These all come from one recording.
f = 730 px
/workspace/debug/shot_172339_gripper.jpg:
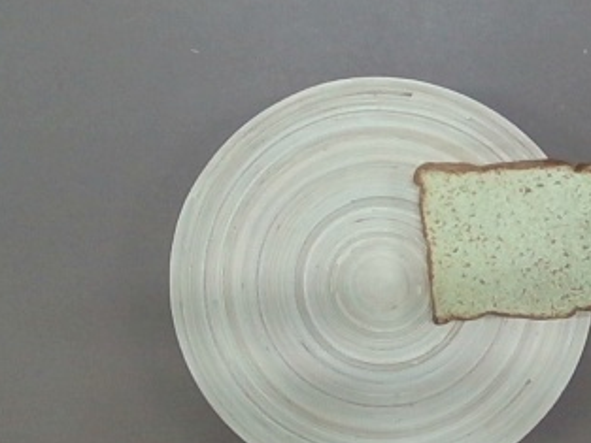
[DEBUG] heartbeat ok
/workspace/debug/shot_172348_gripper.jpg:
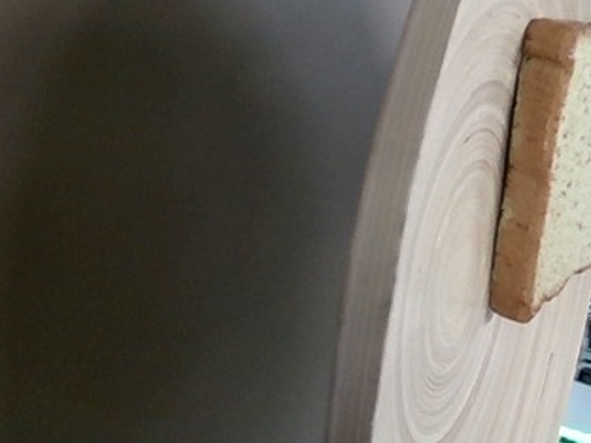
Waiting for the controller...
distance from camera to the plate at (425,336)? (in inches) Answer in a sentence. The camera sees the plate at (425,336) at a depth of 8.3 inches.
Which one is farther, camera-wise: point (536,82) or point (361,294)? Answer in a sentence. Of point (536,82) and point (361,294), the one farther from the camera is point (536,82).
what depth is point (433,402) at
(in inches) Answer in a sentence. From the viewpoint of this photo, point (433,402) is 8.9 inches away.
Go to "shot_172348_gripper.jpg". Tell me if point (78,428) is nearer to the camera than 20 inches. Yes
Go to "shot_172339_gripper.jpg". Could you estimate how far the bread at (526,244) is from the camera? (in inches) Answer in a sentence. The depth at the bread at (526,244) is 18.8 inches.
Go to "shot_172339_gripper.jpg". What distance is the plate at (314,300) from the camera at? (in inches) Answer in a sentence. The estimated depth of the plate at (314,300) from the camera is 21.5 inches.
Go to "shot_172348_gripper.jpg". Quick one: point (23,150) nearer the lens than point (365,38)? Yes
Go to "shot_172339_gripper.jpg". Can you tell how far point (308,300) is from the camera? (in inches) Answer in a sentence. Point (308,300) is at a depth of 21.5 inches.
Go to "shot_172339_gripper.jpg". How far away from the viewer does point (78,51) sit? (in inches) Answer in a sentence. The range from the camera to point (78,51) is 21.6 inches.
